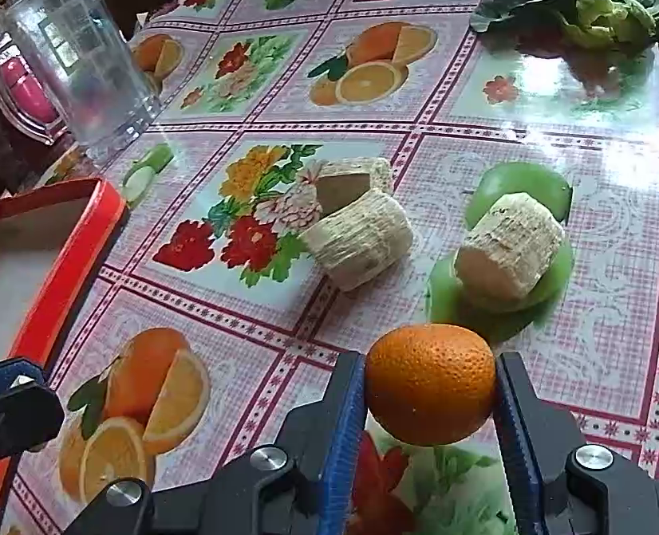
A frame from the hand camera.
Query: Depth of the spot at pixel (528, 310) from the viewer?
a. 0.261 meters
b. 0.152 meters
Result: b. 0.152 meters
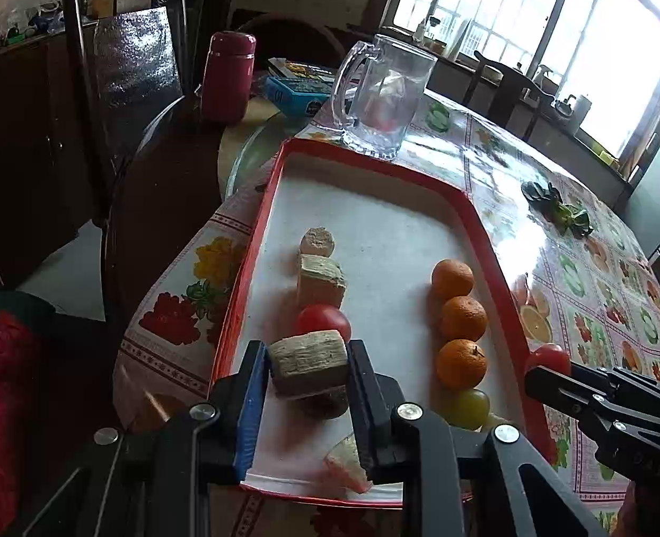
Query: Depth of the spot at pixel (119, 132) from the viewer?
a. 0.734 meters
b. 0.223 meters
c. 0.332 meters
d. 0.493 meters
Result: d. 0.493 meters
